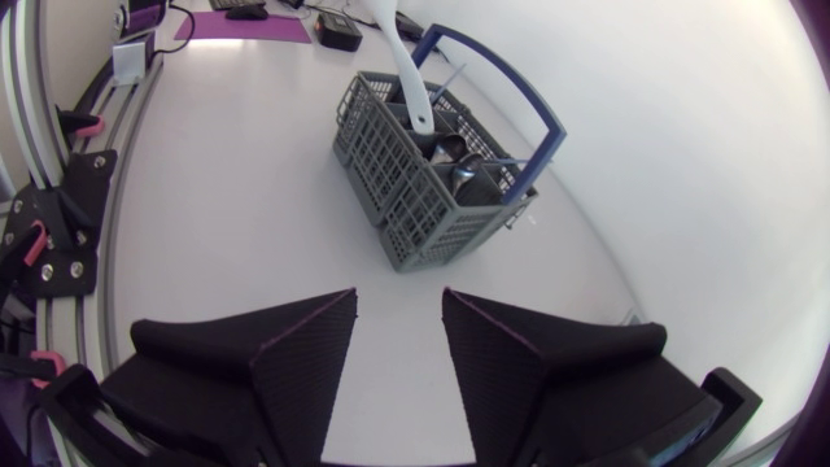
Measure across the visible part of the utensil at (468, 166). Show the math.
Physical size ≈ 4.0 cm
Edge pixels: (452, 183), (480, 155)
Apparent size = √((480 − 452)² + (183 − 155)²) = 40 px
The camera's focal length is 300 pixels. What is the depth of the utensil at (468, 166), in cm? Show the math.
Depth = focal length × physical size / apparent size = 300 × 4.0 / 40 = 30.0 cm
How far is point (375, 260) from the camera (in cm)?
31.3
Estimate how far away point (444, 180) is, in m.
0.291
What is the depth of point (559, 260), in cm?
47.9
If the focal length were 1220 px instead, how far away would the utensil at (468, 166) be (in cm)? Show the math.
Depth = focal length × physical size / apparent size = 1220 × 4.0 / 40 = 122.0 cm
